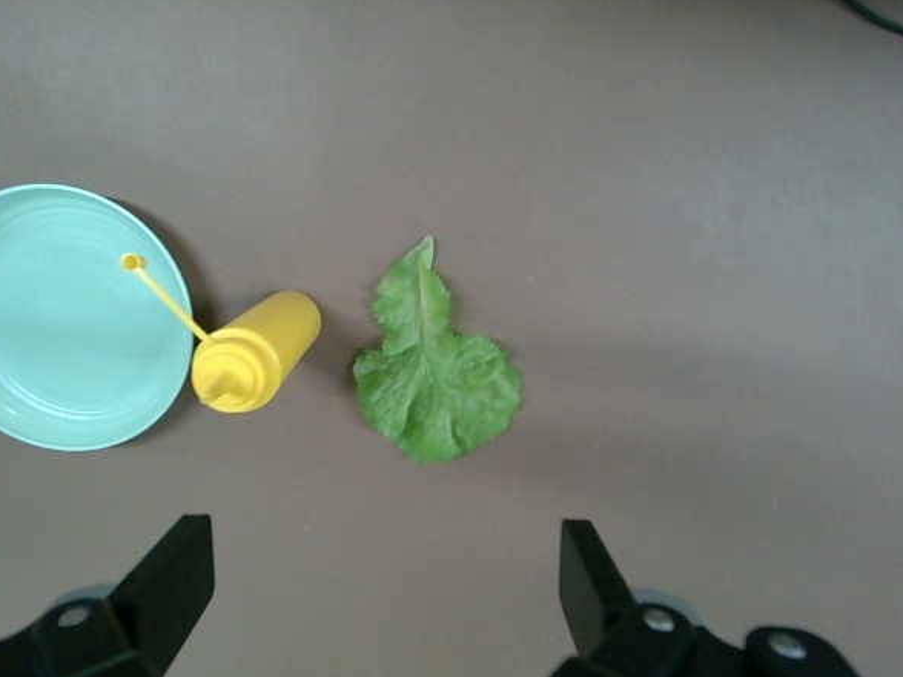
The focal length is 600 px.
Figure out whether the mint-green plate located at 56,343 lies left or right of the hand. Tell me briefly.
Left, no doubt.
Determine if the end effector, advanced 24in along its pointing direction, would still be short of the lettuce leaf located at 438,390. Answer yes or no.
No
From the wrist camera view, is the lettuce leaf located at 438,390 on the gripper's left side? Answer yes or no.
No
How much further along its pointing direction must the tool tip go to reach the level of the mint-green plate located at 56,343? Tell me briefly.
The mint-green plate located at 56,343 is 11.5in ahead.
For the gripper to line up with the mint-green plate located at 56,343, what vertical move in the gripper's frame is needed? Tell me briefly.
Should be 0.2in up.
